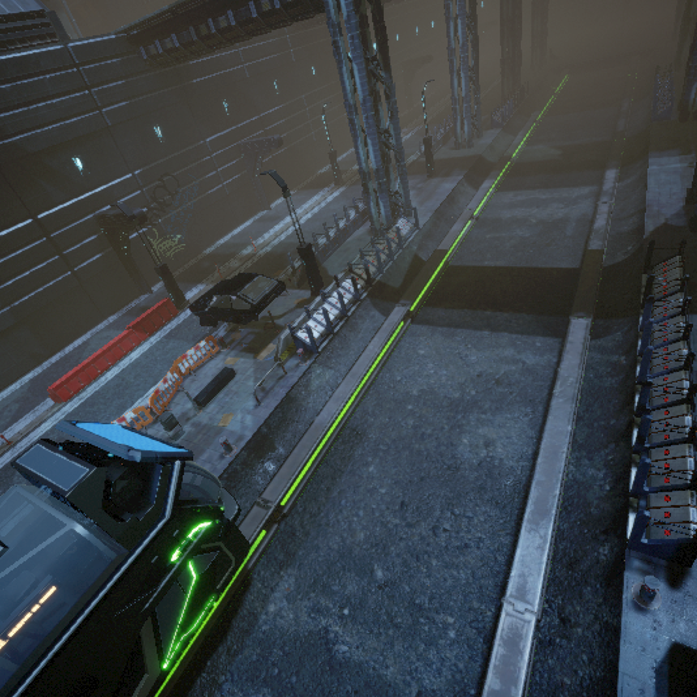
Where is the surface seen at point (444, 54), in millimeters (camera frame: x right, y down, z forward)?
(13393, -41137, 59426)

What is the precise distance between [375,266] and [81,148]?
16379 mm

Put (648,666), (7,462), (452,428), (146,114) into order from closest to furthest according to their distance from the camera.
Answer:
(648,666)
(452,428)
(7,462)
(146,114)

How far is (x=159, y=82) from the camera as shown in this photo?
24451mm

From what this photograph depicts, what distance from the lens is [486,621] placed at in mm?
8745

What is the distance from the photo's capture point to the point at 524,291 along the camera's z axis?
58.5ft

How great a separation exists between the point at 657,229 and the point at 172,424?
2006cm

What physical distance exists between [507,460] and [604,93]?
43.7 m

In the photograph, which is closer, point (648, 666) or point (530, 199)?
point (648, 666)

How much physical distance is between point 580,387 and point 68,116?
84.1ft

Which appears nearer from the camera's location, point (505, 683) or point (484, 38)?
point (505, 683)

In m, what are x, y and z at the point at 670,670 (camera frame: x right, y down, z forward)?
(5.21, 5.22, 6.72)

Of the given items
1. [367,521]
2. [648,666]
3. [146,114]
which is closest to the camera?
[648,666]

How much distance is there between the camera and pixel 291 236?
26.6 metres

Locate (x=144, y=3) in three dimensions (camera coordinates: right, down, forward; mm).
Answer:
(-21713, -36606, 44860)

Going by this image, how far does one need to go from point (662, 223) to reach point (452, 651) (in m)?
18.0

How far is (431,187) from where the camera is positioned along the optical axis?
27659mm

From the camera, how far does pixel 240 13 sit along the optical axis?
62.9 ft

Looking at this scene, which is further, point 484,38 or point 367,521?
point 484,38

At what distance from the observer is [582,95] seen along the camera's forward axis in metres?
41.1

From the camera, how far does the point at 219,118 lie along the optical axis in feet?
93.7

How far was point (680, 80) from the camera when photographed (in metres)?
33.3

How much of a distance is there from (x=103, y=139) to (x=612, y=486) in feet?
89.0
